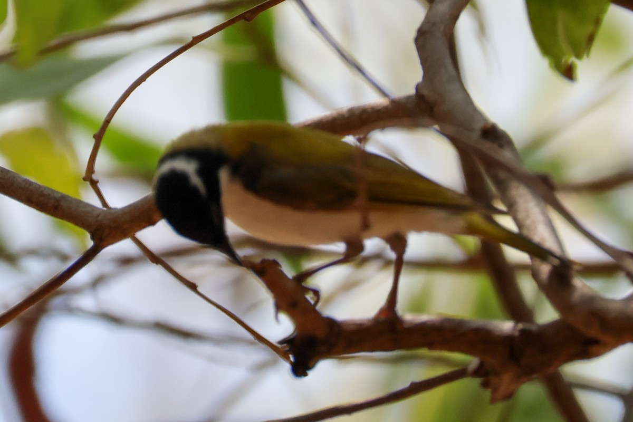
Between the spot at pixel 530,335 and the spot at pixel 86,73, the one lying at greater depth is the spot at pixel 86,73.
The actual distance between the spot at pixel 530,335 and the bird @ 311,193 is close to 7.6 cm.
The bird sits 30.3 cm from the camera.
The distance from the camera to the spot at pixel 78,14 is 33.9 cm.
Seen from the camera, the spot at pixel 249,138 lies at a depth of 32.8 cm.
